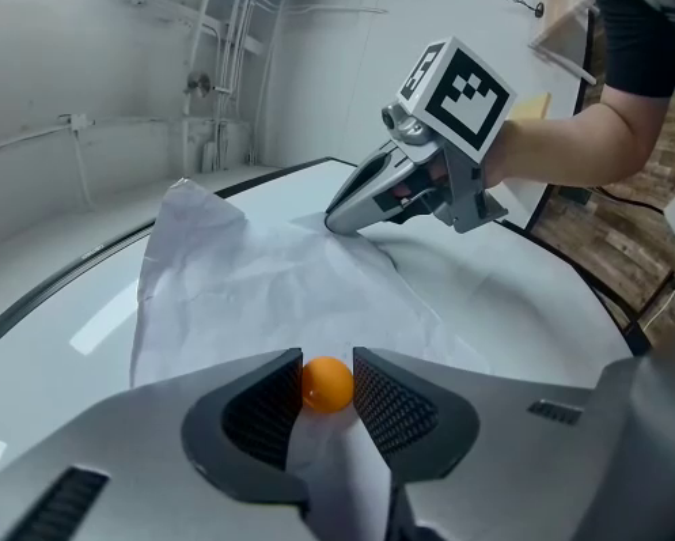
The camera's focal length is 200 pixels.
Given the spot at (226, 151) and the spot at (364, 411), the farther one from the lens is the spot at (226, 151).
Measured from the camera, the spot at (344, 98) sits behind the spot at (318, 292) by 1387 millimeters.
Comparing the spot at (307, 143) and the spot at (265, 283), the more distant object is the spot at (307, 143).
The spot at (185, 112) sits 967 millimeters from the camera.
